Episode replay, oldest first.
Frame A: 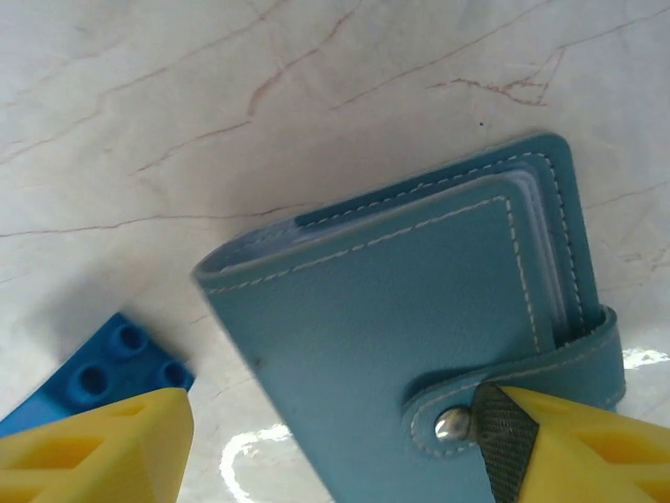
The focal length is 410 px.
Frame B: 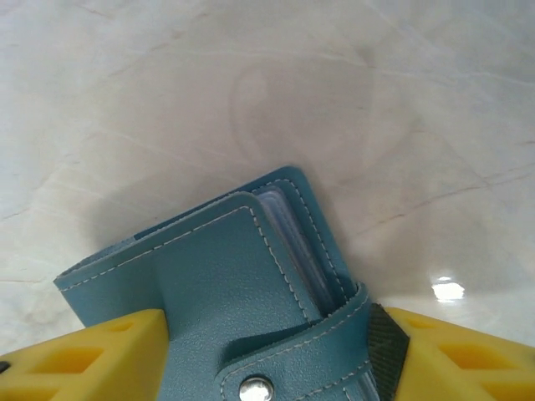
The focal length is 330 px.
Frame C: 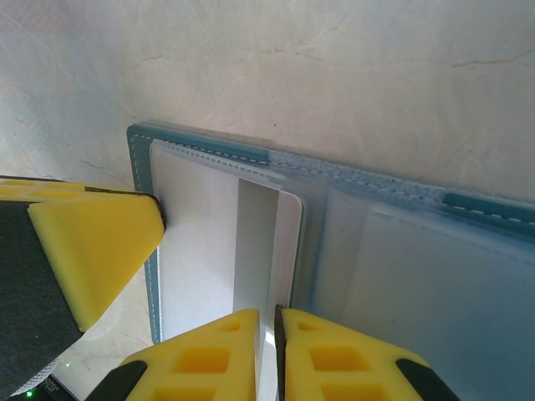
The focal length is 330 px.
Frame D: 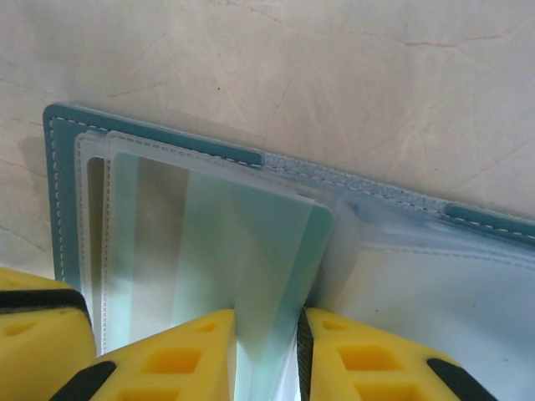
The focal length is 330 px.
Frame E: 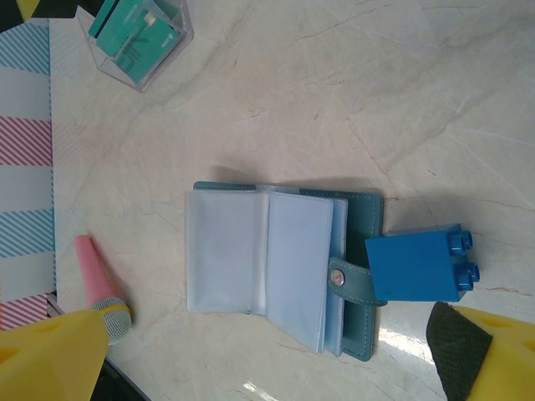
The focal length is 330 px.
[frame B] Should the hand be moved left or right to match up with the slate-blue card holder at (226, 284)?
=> It's left for the slate-blue card holder at (226, 284).
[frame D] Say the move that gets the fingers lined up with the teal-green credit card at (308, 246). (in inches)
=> Jog 0.4 in right and 1.2 in up.
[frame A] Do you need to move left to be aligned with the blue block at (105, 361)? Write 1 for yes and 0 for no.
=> 1
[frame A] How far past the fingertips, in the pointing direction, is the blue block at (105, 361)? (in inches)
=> The blue block at (105, 361) is 0.6 in ahead.
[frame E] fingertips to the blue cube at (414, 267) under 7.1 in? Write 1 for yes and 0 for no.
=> 1
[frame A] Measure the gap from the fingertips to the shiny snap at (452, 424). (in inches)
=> The gap is 1.0 in.
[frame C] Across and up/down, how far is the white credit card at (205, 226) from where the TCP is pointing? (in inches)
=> Slide 0.8 in left and 0.8 in up.
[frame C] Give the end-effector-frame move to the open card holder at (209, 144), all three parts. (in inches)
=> 0.7 in left, 1.8 in up and 1.1 in forward in the hand's frame.
